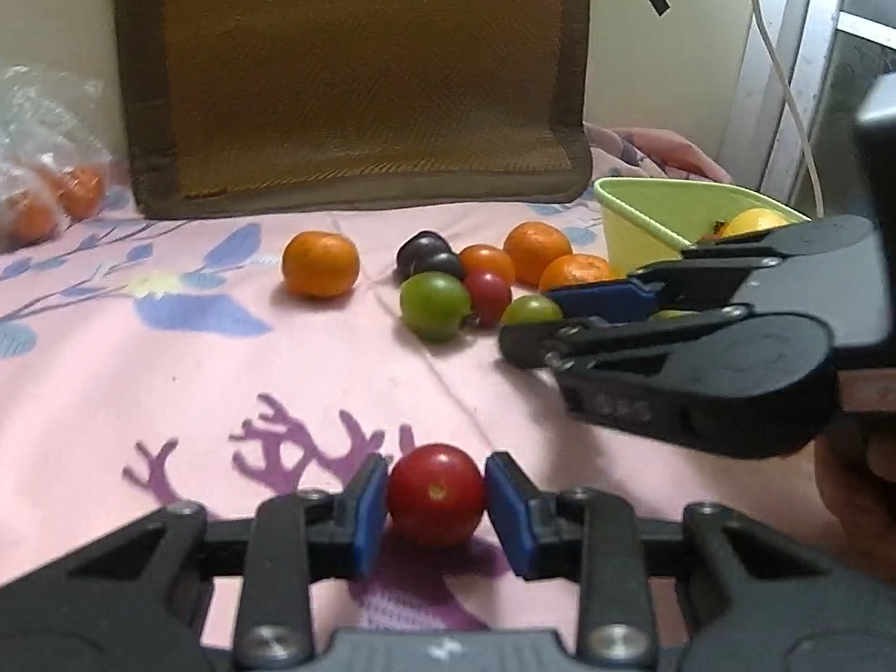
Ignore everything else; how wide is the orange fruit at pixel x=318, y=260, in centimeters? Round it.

3 centimeters

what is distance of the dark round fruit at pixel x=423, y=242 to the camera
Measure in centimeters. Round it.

28 centimeters

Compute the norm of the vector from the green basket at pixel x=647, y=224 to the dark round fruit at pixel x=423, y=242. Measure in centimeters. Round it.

11 centimeters

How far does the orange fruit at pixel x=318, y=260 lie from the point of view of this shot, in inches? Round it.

10 inches

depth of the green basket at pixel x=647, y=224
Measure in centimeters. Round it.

26 centimeters

